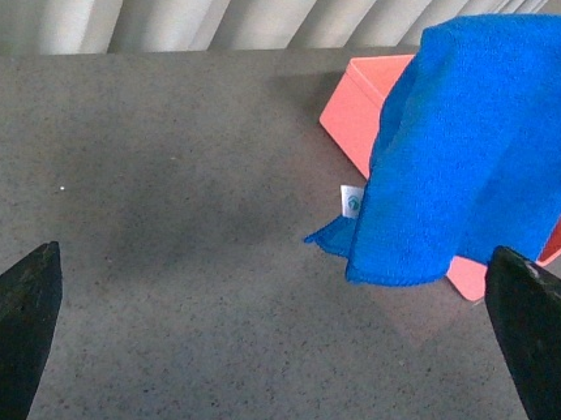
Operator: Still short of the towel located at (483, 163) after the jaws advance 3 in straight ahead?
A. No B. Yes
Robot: B
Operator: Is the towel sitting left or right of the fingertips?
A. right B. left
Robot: A
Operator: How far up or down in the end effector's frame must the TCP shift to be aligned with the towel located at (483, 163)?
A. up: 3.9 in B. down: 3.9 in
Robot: B
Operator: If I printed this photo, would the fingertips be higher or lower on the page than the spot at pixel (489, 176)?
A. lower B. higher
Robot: A
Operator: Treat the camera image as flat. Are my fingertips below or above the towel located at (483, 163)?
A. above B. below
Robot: B
